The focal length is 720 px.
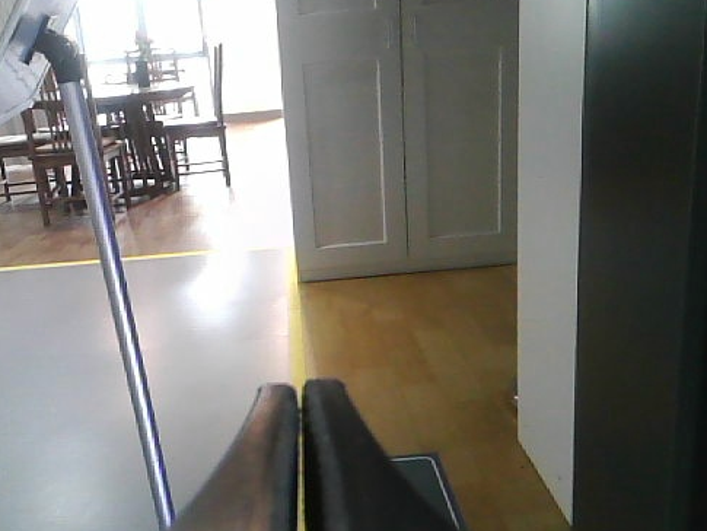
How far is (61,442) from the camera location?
1.954m

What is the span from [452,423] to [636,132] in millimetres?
1102

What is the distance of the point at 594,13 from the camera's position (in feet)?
3.636

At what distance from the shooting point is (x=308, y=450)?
0.098 meters

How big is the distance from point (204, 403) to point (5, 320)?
130.1cm

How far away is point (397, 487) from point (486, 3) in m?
2.908

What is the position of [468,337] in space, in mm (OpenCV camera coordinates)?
(376, 237, 2406)

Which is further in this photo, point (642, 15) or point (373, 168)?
point (373, 168)

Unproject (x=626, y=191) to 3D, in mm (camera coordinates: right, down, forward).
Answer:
(379, -104, 1041)

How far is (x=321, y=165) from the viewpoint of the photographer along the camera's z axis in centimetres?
293.0

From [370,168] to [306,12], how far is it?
661 mm

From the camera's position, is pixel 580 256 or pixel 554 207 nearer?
pixel 580 256

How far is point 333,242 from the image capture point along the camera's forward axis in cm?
303.8

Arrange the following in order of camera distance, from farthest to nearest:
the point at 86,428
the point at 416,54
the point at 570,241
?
1. the point at 416,54
2. the point at 86,428
3. the point at 570,241

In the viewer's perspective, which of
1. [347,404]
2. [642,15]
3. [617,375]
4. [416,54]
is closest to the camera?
[347,404]

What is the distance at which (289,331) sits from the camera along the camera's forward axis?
8.414 ft

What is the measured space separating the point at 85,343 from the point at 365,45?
154.9 cm

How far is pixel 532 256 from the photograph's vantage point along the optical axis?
5.256 ft

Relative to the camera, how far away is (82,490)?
1738mm

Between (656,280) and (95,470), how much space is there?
143.4cm

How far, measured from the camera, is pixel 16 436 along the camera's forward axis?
2002 mm

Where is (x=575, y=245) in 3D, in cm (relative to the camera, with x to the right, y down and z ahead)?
(40.3, -3.7, 135.5)

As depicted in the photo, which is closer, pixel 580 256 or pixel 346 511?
pixel 346 511
